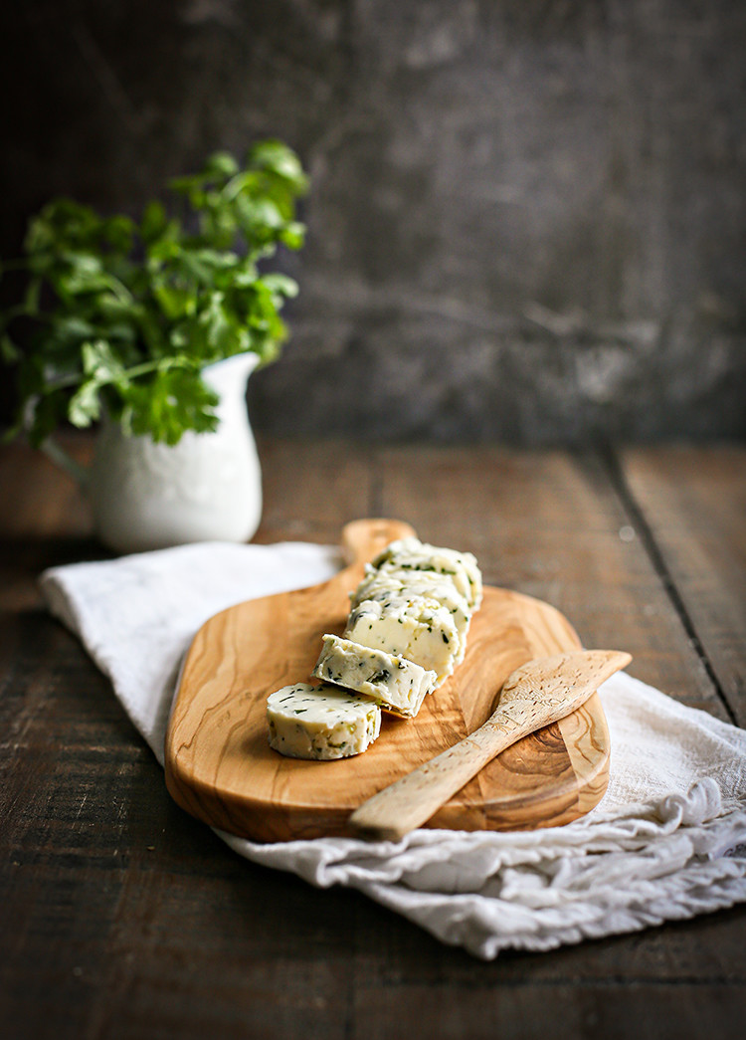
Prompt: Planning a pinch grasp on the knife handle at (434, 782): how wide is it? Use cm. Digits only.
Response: 1.6

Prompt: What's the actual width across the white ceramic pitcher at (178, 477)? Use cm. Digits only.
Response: 9.7

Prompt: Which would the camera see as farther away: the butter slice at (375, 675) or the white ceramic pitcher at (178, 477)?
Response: white ceramic pitcher

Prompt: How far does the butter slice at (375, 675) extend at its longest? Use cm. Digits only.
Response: 4.4

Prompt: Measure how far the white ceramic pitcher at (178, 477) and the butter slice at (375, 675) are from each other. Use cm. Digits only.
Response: 25.1

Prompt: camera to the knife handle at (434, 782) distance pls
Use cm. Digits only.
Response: 52.8

